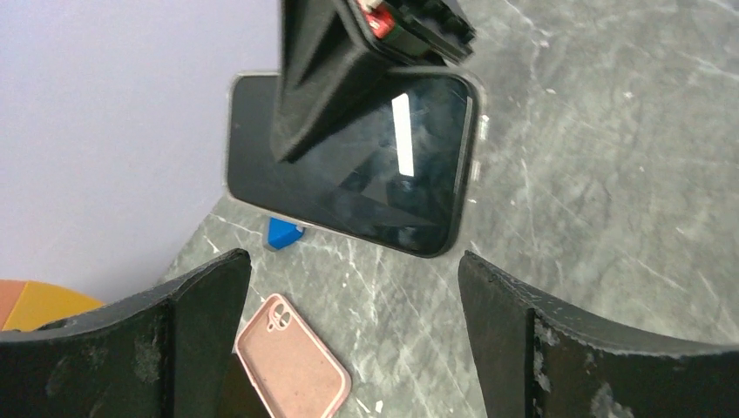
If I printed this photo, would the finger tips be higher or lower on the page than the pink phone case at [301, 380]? higher
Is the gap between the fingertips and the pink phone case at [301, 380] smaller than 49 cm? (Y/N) Y
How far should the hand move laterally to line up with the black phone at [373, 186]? 0.8 cm right
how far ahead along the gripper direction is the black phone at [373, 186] 3.1 cm
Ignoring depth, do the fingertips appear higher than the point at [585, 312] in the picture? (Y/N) Y
